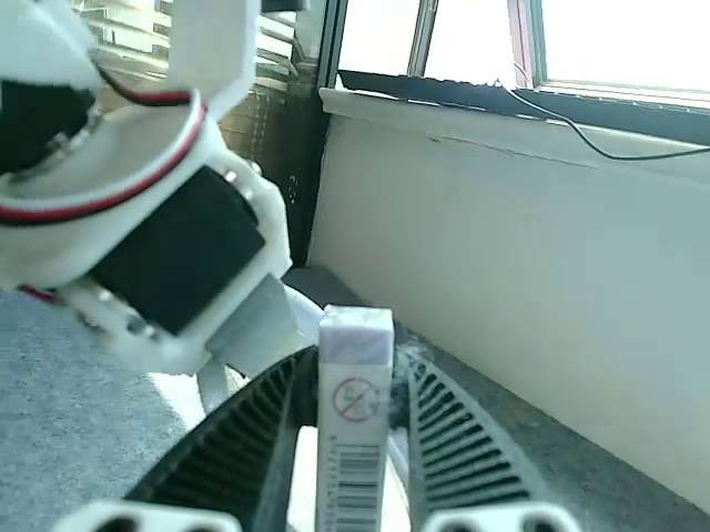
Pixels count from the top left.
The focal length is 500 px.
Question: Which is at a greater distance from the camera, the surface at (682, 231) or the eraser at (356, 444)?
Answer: the surface at (682, 231)

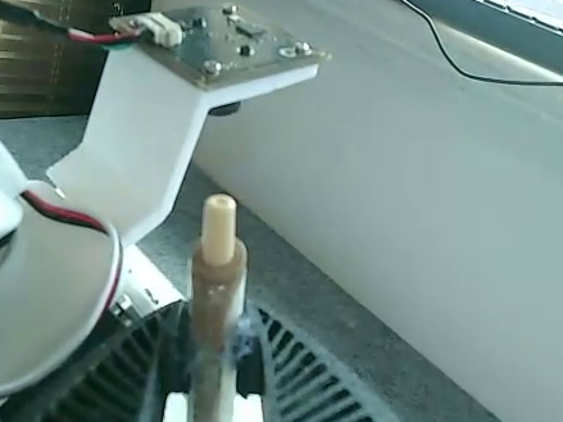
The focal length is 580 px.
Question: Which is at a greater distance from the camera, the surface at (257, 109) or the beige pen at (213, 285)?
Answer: the surface at (257, 109)

